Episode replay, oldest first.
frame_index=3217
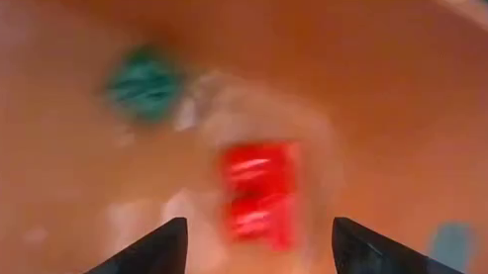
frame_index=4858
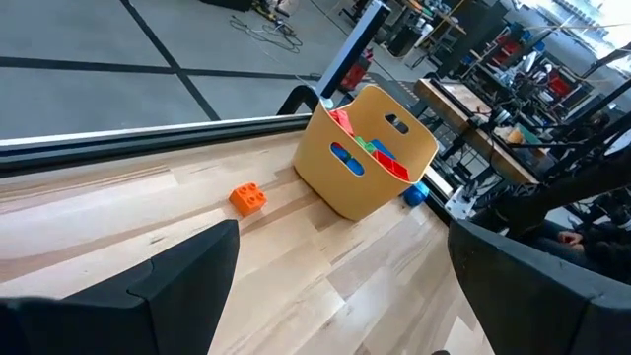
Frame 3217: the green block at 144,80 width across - 3.7cm.
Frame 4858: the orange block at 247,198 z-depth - 38.8cm.
